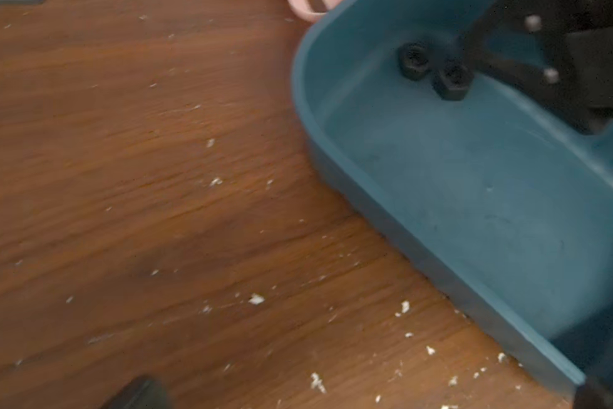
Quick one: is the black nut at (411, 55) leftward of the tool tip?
nope
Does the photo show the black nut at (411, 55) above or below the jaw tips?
above
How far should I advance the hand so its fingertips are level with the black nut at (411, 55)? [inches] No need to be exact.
9
